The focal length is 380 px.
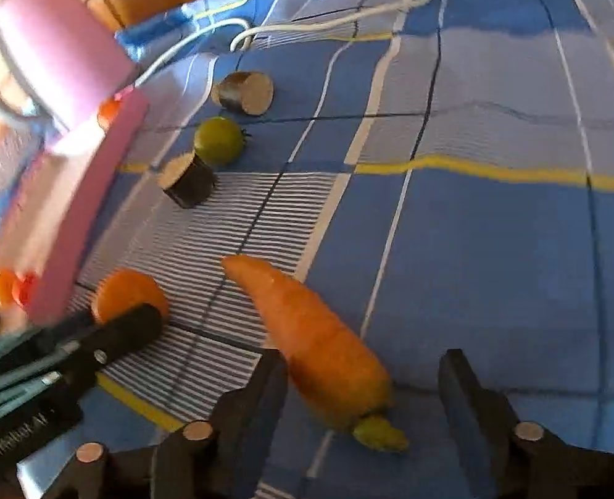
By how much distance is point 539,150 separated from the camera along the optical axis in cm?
16.2

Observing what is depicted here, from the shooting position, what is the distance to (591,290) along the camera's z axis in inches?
4.56

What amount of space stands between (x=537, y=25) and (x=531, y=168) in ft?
0.534

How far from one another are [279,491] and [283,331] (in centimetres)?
6.0

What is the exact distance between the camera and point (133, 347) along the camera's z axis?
6.18 inches

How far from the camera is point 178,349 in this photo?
17.5 centimetres

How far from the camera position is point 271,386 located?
100 millimetres

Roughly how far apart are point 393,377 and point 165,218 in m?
0.179

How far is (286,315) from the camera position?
137 mm

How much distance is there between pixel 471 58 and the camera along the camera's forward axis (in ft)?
0.724

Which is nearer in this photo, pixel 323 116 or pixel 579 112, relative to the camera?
pixel 579 112

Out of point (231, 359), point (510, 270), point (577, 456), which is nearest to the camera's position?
point (577, 456)

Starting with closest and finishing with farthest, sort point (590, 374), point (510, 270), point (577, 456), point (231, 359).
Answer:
point (577, 456), point (590, 374), point (510, 270), point (231, 359)

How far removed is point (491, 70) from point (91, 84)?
454 mm

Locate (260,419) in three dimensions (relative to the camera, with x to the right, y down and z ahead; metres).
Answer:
(-0.013, 0.042, 0.088)

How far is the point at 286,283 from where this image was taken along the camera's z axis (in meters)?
0.152

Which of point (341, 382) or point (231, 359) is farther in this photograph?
point (231, 359)

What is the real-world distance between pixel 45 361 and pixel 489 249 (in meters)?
0.188

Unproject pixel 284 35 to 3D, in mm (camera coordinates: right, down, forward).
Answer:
(-27, -197, 312)

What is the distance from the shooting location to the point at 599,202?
5.26 inches

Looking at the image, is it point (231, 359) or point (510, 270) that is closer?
point (510, 270)

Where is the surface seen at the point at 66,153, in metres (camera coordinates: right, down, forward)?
(-0.314, -0.121, 0.406)

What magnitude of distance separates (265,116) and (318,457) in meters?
0.228
